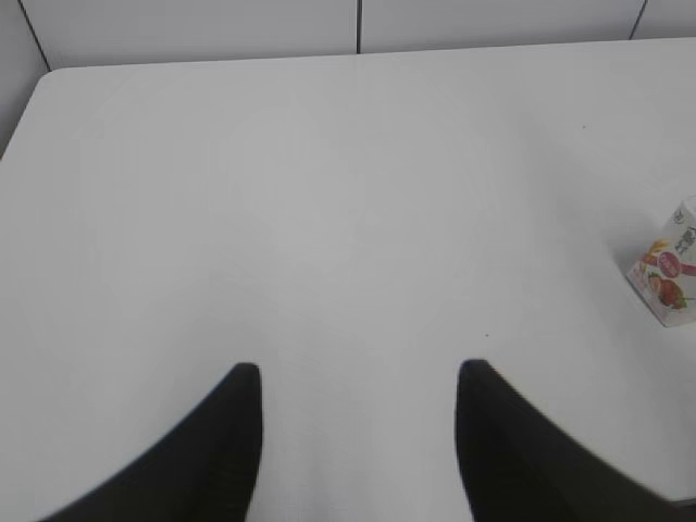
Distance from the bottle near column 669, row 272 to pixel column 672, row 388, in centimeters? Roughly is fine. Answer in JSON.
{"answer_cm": 8}
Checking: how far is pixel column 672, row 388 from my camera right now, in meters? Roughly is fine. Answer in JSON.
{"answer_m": 0.38}
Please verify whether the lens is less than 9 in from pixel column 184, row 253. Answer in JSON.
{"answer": false}
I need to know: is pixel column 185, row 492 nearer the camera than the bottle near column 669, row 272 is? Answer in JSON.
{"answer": true}
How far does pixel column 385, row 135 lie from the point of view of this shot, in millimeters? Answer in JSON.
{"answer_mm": 575}
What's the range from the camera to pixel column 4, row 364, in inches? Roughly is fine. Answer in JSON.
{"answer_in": 15}
